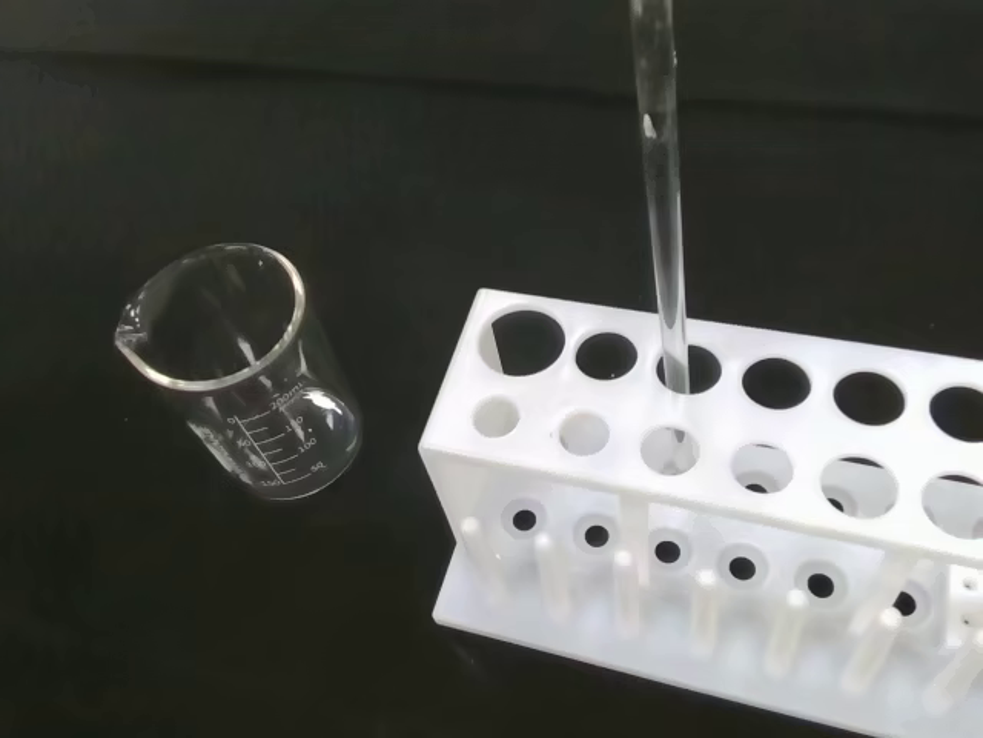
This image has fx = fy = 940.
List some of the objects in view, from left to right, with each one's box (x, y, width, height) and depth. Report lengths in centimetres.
clear glass beaker: [115, 243, 246, 257]; 39.5 cm
white test tube rack: [419, 291, 564, 447]; 36.1 cm
clear glass rod: [631, 0, 59, 394]; 19.8 cm

